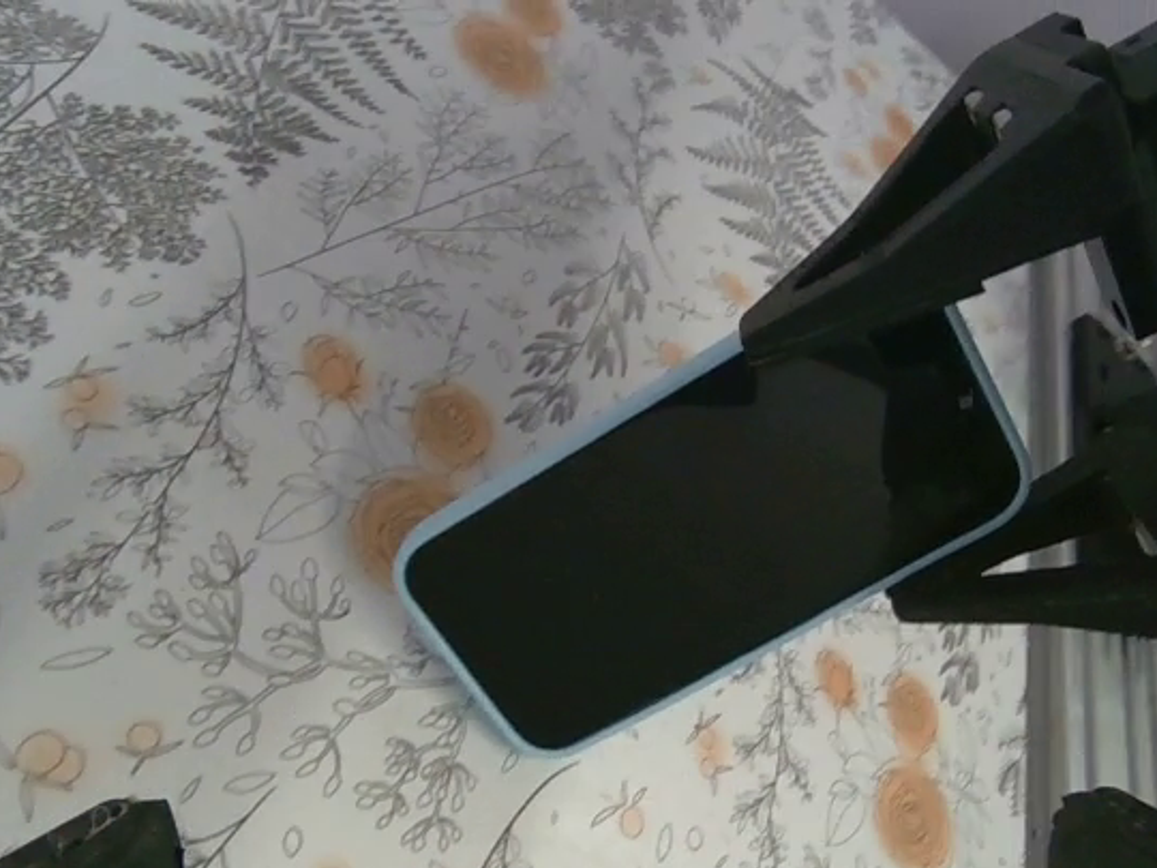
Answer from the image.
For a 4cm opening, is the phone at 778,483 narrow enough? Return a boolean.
false
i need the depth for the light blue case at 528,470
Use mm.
About 222mm from the camera.
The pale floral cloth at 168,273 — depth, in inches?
About 10.1in from the camera.
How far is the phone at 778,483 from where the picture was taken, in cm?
It's 21.9cm away.
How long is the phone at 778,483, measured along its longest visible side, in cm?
About 14.8cm, I think.
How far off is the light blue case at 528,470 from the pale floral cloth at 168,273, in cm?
roughly 12.1cm
